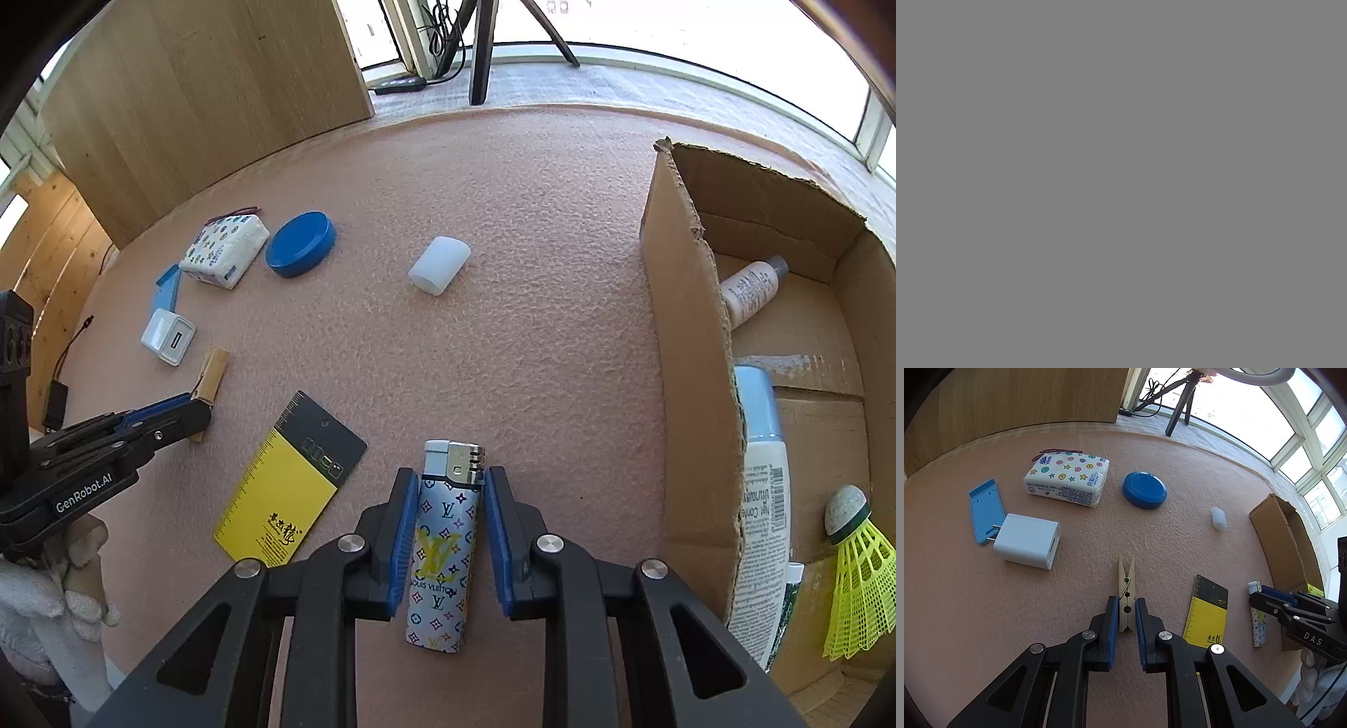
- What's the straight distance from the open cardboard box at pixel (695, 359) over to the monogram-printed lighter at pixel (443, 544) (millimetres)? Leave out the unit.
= 103
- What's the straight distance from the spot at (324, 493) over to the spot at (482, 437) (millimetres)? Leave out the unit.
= 74
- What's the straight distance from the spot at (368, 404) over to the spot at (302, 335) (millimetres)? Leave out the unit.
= 62
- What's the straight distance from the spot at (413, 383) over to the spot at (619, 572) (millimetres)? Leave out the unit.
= 111
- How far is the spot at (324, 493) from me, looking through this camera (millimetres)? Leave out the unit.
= 142
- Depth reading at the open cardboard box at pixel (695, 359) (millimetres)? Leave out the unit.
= 89
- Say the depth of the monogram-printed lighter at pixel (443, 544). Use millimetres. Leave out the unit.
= 110
